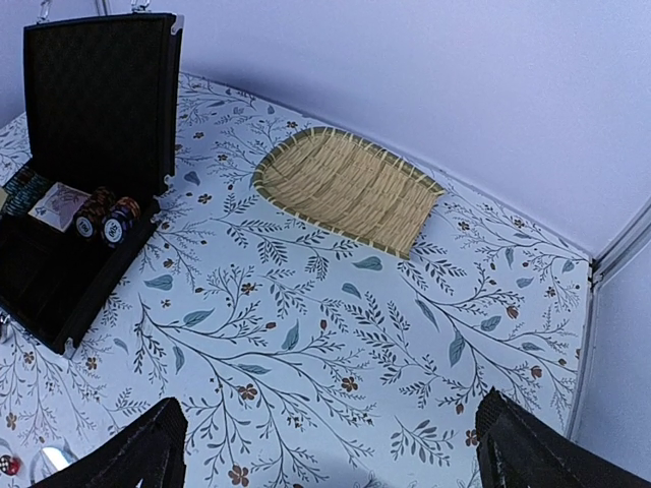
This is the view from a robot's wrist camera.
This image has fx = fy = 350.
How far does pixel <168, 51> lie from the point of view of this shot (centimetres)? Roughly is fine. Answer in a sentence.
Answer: The depth of pixel <168, 51> is 29 cm.
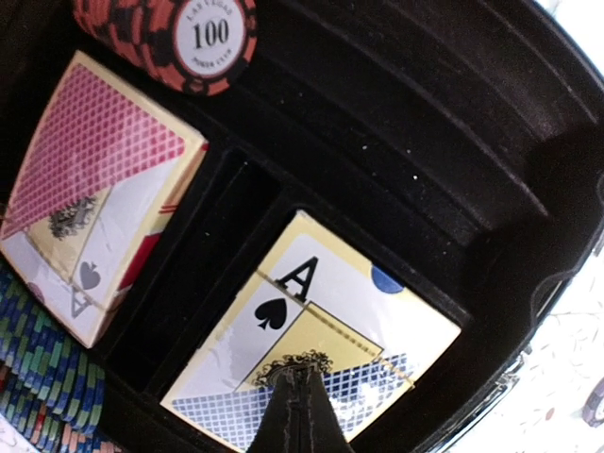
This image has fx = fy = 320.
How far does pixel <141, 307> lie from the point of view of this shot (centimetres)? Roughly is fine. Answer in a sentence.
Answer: The depth of pixel <141, 307> is 10 cm.
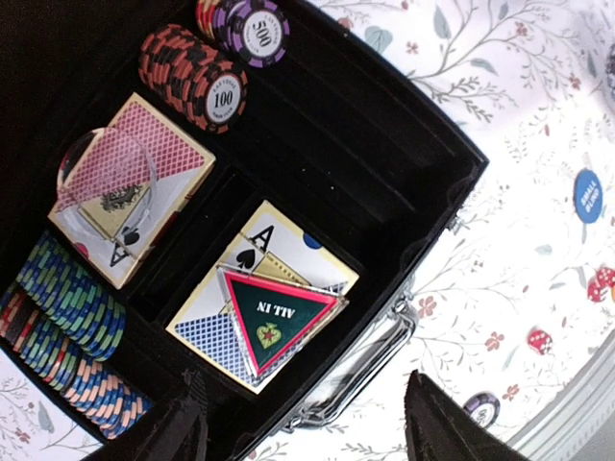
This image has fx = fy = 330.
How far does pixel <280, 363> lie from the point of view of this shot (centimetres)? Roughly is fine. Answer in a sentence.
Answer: The depth of pixel <280, 363> is 17 cm.
